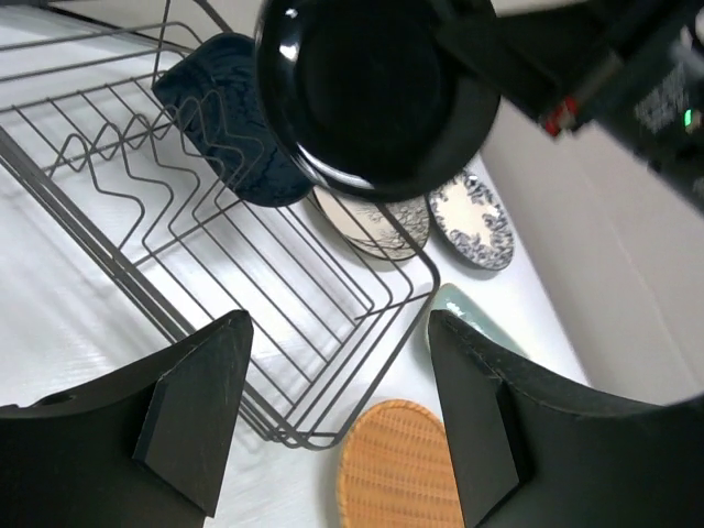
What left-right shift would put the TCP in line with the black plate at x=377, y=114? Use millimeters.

20 millimeters to the right, more or less.

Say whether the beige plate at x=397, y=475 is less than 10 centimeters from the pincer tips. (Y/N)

N

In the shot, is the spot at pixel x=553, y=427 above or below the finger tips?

In the shot, the spot at pixel x=553, y=427 is below the finger tips.

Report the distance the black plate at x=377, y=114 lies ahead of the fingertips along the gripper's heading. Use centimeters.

14.7 centimeters ahead.

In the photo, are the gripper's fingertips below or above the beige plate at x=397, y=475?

In the photo, the gripper's fingertips are above the beige plate at x=397, y=475.

